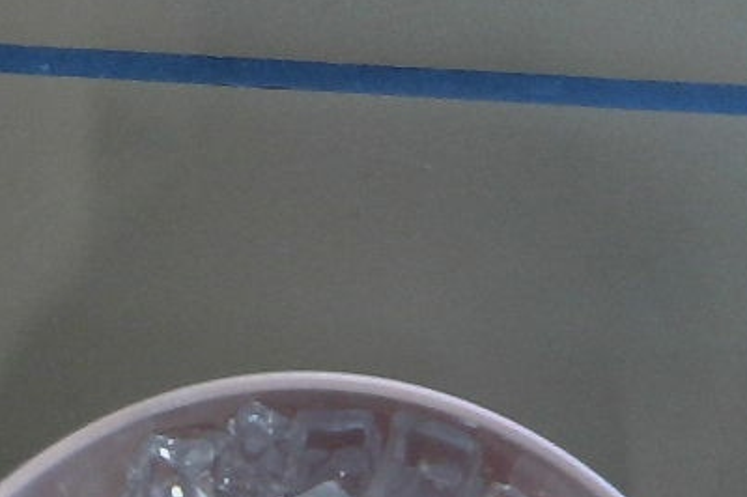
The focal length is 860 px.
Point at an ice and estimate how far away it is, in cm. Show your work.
Location: (337, 441)
Edges: (297, 452), (380, 452)
Span in the image = 380 - 297 = 83 px
True span ~ 2.2 cm
Distance from the camera = focal length * true span / span in the image = 860 * 2.2 / 83 = 22.8 cm
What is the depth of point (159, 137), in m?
0.290
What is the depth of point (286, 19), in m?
0.294
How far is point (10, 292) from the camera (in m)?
0.284
